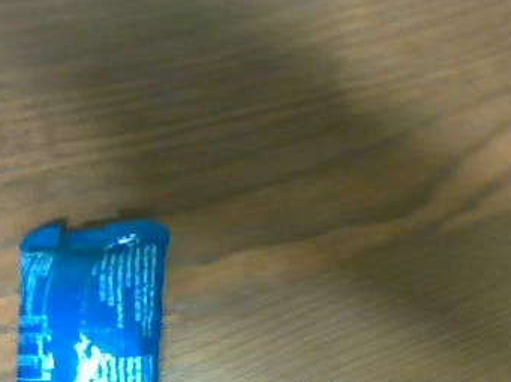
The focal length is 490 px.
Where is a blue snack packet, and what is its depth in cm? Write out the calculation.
Position in the image: (92, 270)
Edges: (18, 369), (157, 375)
Span in pixels = √((157 - 18)² + (375 - 369)²) = 139 px
True span ≈ 5.1 cm
Depth = focal length · true span / span in pixels = 490 · 5.1 / 139 = 18.0 cm
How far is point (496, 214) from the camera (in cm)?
26.9
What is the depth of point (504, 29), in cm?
29.5
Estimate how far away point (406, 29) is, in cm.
27.6
